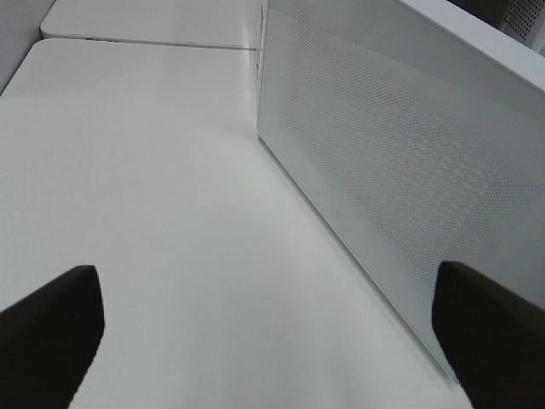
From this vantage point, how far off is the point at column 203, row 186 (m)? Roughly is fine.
0.50 metres

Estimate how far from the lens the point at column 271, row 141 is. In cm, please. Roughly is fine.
53 centimetres

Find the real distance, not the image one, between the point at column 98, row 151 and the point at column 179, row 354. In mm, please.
281 millimetres

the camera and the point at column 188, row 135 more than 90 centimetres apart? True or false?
false

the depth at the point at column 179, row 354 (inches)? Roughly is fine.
14 inches

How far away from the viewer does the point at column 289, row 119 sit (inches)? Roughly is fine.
18 inches

